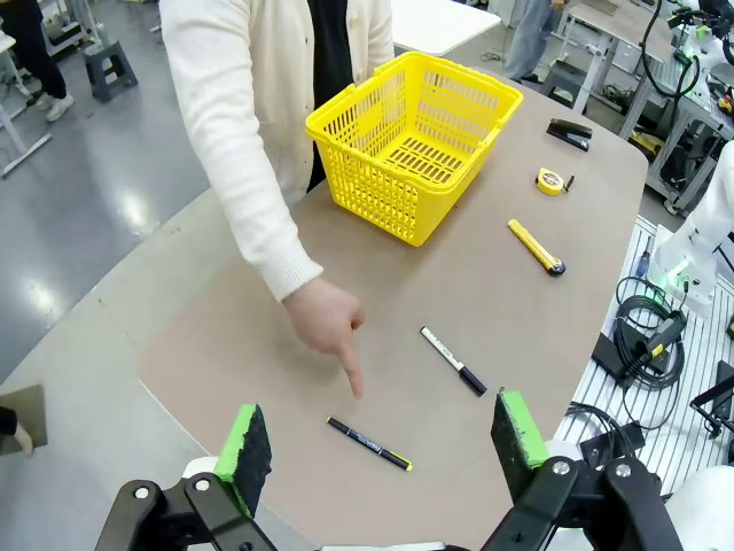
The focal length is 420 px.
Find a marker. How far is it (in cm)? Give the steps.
Location: (465, 373)
Endpoints: (422, 328), (483, 393)
Apparent span = √((483 − 422)² + (393 − 328)²) = 89 px
Physical span ≈ 13.8 cm
Distance from the camera = focal length × physical span ÷ apparent span = 420 × 13.8 ÷ 89 = 65.1 cm
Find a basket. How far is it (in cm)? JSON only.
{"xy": [404, 138], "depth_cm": 87.6}
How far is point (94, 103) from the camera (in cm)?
253.3
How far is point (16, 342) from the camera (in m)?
1.49
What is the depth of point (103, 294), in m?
1.64
